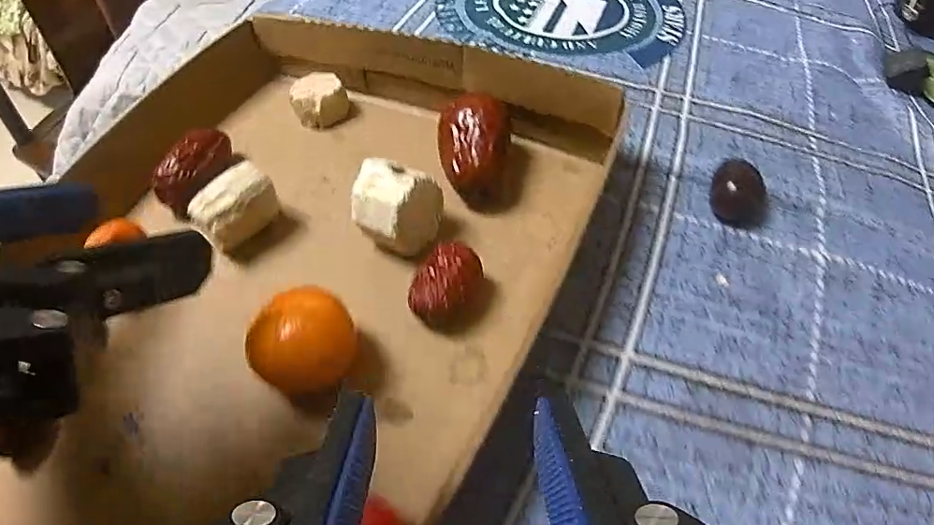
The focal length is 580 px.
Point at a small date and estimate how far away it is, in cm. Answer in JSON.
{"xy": [446, 281], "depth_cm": 18.4}
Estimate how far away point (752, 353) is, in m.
0.18
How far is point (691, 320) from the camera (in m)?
0.19
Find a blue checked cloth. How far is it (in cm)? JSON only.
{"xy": [828, 337], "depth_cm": 17.7}
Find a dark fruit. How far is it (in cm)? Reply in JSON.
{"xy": [736, 192], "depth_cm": 20.3}
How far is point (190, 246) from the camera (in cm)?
13.8
